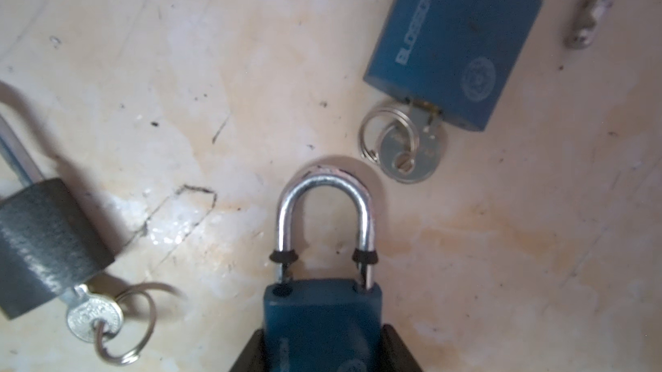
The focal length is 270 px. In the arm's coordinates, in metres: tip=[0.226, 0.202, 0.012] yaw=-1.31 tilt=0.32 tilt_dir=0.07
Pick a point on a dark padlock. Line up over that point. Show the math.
Dark padlock: pixel (322, 316)
Going straight down, the gripper lands at: (317, 346)
Error right in the picture ≈ 0.001 m
Error up in the picture ≈ 0.017 m
Picture right, in the arm's axes = (cos(yaw), sin(yaw)) = (cos(-1.31), sin(-1.31)) = (0.258, -0.966)
Picture up, in the arm's axes = (-sin(yaw), cos(yaw)) = (0.966, 0.258)
Move = error right · picture right + error up · picture up = 0.001 · (0.258, -0.966) + 0.017 · (0.966, 0.258) = (0.017, 0.003) m
New position = tip + move = (0.226, 0.202) + (0.017, 0.003) = (0.243, 0.205) m
Distance to move = √(0.017² + 0.003²) = 0.017 m
Lined up before the move (within 0.02 m)? 0.017 < 0.02, so yes
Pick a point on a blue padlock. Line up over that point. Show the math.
Blue padlock: pixel (462, 14)
Going straight down, the gripper lands at: (317, 346)
Error right in the picture ≈ 0.036 m
Error up in the picture ≈ 0.095 m
Picture right, in the arm's axes = (cos(yaw), sin(yaw)) = (cos(-1.31), sin(-1.31)) = (0.258, -0.966)
Picture up, in the arm's axes = (-sin(yaw), cos(yaw)) = (0.966, 0.258)
Move = error right · picture right + error up · picture up = 0.036 · (0.258, -0.966) + 0.095 · (0.966, 0.258) = (0.101, -0.010) m
New position = tip + move = (0.226, 0.202) + (0.101, -0.010) = (0.327, 0.192) m
Distance to move = √(0.101² + (-0.010)²) = 0.101 m
Lined up before the move (within 0.02 m)? 0.101 ≥ 0.02, so no
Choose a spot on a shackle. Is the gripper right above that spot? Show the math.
Shackle: pixel (8, 144)
Going straight down, the gripper lands at: (317, 346)
Error right in the picture ≈ -0.084 m
Error up in the picture ≈ 0.065 m
Picture right, in the arm's axes = (cos(yaw), sin(yaw)) = (cos(-1.31), sin(-1.31)) = (0.258, -0.966)
Picture up, in the arm's axes = (-sin(yaw), cos(yaw)) = (0.966, 0.258)
Move = error right · picture right + error up · picture up = -0.084 · (0.258, -0.966) + 0.065 · (0.966, 0.258) = (0.041, 0.098) m
New position = tip + move = (0.226, 0.202) + (0.041, 0.098) = (0.267, 0.300) m
Distance to move = √(0.041² + 0.098²) = 0.106 m
Lined up (within 0.02 m)? 0.106 ≥ 0.02, so no
